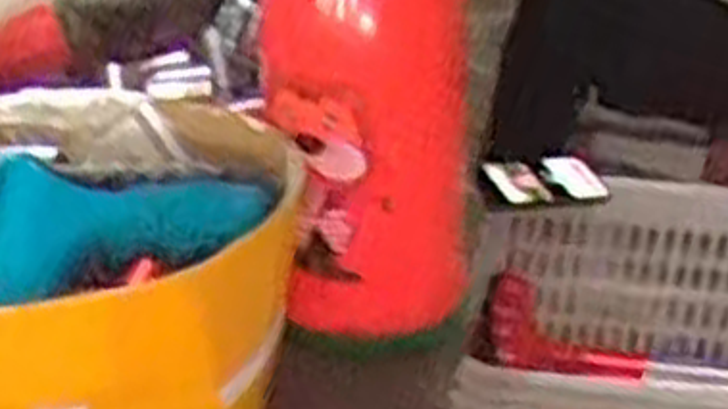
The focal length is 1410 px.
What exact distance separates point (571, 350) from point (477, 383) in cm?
45.4

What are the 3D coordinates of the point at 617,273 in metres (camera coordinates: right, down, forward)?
(0.254, 0.070, 1.447)

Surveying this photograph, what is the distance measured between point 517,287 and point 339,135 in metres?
0.948

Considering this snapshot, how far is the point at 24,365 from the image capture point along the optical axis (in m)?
0.453

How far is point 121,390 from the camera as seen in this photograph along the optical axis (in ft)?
1.497

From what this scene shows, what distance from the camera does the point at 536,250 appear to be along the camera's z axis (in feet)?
4.662

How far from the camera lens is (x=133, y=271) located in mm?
504

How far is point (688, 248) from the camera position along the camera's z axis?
1.402m

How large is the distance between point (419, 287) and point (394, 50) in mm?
102

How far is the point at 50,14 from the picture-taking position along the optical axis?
2.228 feet

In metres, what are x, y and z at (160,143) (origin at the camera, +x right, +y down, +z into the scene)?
(-0.081, -0.025, 0.561)

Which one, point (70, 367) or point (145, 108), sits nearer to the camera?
point (70, 367)

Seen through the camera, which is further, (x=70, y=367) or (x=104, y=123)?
(x=104, y=123)

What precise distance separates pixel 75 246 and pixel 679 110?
1.497 metres

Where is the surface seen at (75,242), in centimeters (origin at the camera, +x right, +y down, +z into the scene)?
(-10.2, 1.3, 49.4)

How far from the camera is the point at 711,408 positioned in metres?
1.090

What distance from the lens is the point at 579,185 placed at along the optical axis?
1386 mm

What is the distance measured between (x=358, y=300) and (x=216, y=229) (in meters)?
0.076

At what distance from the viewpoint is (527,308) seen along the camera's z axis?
4.904 ft

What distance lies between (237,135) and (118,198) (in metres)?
0.071
